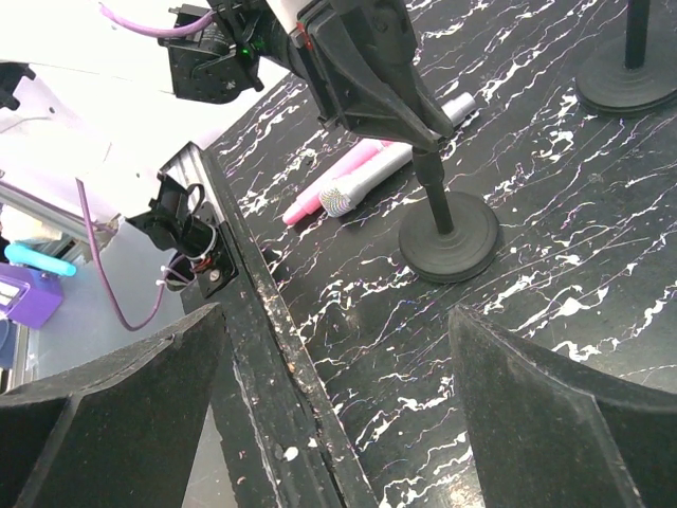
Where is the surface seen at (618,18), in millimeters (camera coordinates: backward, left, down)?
(-489, -333, -285)

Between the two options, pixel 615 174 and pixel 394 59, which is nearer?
pixel 394 59

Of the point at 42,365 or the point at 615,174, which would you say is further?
the point at 42,365

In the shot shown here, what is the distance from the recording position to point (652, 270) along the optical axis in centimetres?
35.8

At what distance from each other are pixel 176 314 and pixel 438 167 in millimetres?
497

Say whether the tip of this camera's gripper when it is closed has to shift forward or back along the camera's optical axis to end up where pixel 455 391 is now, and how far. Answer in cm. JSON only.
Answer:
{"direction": "forward", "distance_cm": 24.9}

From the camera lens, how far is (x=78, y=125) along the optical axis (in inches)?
18.82

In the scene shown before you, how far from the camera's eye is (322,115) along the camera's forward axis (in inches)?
13.68

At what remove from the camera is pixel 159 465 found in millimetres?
96

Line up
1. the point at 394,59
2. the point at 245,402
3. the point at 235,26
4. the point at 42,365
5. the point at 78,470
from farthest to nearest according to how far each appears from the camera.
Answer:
the point at 42,365, the point at 245,402, the point at 235,26, the point at 394,59, the point at 78,470

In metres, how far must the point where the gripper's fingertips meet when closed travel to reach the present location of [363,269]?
0.369

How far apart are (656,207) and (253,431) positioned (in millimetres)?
484

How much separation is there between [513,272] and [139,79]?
408 millimetres

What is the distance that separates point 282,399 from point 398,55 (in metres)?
0.390

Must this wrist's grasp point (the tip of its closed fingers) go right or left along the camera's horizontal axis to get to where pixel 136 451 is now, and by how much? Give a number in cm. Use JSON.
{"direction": "left", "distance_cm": 4.1}

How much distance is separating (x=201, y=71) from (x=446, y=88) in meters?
0.355

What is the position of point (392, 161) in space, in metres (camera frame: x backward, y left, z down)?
(-0.538, -0.070, -0.125)

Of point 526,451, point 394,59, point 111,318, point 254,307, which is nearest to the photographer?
point 526,451

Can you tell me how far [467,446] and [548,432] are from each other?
33.2 centimetres

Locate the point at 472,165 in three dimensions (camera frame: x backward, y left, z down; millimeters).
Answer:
(-502, -162, -112)

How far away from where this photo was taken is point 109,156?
51.0 cm

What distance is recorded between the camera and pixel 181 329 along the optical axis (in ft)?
0.371

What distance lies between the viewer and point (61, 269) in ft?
2.989

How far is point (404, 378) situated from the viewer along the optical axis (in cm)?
42.9

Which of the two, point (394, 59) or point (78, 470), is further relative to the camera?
point (394, 59)

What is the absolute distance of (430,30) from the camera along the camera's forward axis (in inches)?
25.85

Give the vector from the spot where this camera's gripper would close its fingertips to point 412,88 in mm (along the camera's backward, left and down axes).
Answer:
(-151, -55, -143)
